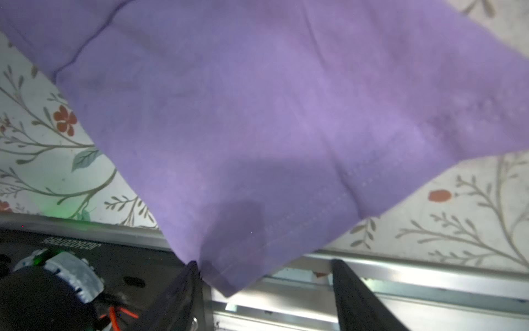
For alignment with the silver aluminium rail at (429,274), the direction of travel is right.
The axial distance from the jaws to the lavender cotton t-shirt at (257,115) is 0.025 m.
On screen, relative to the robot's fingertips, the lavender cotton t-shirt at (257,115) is higher.
